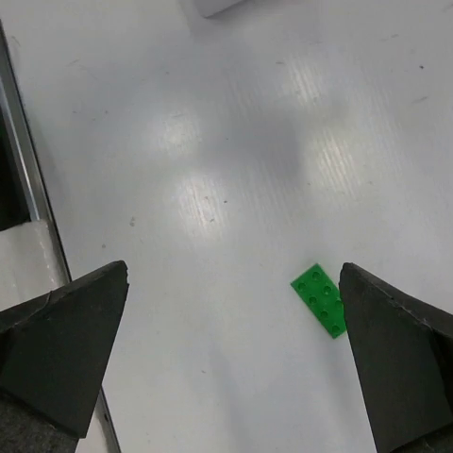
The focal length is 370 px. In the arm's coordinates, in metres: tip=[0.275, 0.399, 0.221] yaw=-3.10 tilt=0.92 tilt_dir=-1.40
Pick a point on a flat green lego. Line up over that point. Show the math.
Flat green lego: at (320, 298)
Going straight down, the gripper lands at: (276, 252)
Error right in the image: about 0.039 m
Error up in the image: about -0.042 m
Image right, in the arm's axes = (cos(yaw), sin(yaw)) = (cos(-3.10), sin(-3.10)) = (-0.999, -0.042)
Image up, in the arm's axes = (-sin(yaw), cos(yaw)) = (0.042, -0.999)
Move = error right * image right + error up * image up = 0.039 * (-0.999, -0.042) + (-0.042) * (0.042, -0.999) = (-0.041, 0.040) m
New position = tip + move = (0.275, 0.399) + (-0.041, 0.040) = (0.234, 0.439) m
Distance to move = sqrt((-0.041)^2 + 0.040^2) = 0.057 m
Lined up already (within 0.02 m)? 0.057 >= 0.02, so no
